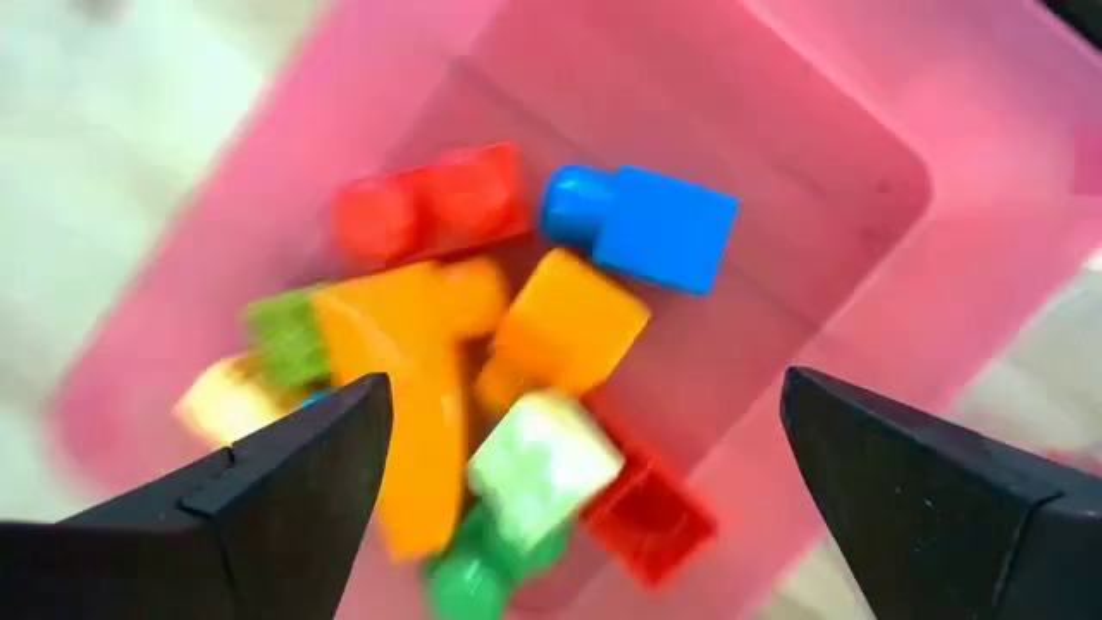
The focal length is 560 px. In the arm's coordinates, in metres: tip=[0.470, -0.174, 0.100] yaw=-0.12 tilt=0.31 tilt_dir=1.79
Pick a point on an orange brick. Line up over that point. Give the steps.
Orange brick: pixel (400, 316)
Spot straight below the gripper: (605, 368)
Error right in the image: about -0.065 m
Error up in the image: about 0.011 m
Image right, in the arm's axes = (cos(yaw), sin(yaw)) = (cos(-0.12), sin(-0.12)) = (0.993, -0.120)
Image up, in the arm's axes = (-sin(yaw), cos(yaw)) = (0.120, 0.993)
Move = error right * image right + error up * image up = -0.065 * (0.993, -0.120) + 0.011 * (0.120, 0.993) = (-0.063, 0.019) m
New position = tip + move = (0.470, -0.174) + (-0.063, 0.019) = (0.407, -0.155) m
Length of the move = sqrt((-0.063)^2 + 0.019^2) = 0.066 m
Lined up before moving (within 0.02 m)? 0.066 >= 0.02, so no
